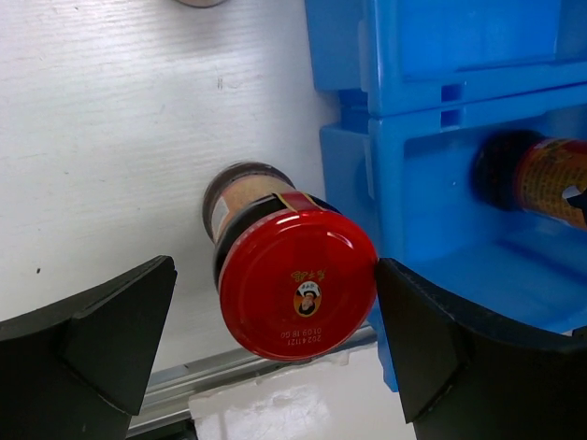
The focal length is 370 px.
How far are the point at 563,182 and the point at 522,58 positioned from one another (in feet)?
0.388

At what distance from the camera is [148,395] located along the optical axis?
0.286 m

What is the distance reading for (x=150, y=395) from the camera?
0.941 feet

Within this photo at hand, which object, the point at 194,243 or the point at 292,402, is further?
the point at 292,402

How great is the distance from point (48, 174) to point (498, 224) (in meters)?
0.358

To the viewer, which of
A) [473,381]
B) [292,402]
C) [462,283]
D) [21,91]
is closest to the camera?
[473,381]

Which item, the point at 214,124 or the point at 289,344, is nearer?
the point at 289,344

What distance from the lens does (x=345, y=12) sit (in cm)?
18.2

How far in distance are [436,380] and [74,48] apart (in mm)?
244

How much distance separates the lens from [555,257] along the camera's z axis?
0.299m

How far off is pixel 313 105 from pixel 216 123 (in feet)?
0.226

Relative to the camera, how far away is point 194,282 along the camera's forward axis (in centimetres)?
27.1

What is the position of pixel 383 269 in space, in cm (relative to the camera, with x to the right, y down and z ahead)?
(3.4, 1.8, 13.7)

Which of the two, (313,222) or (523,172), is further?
(523,172)

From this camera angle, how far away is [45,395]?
71 mm

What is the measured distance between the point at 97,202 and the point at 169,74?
0.095 meters

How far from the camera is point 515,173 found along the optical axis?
270 mm

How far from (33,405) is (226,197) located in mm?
139

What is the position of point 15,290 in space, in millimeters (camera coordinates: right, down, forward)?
(-185, 47, 237)

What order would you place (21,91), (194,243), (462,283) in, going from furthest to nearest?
(462,283), (194,243), (21,91)

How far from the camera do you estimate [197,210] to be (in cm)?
25.6

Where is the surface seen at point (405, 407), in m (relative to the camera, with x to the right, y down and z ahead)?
(0.035, 0.059, 0.114)

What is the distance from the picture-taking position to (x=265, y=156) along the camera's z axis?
259 mm
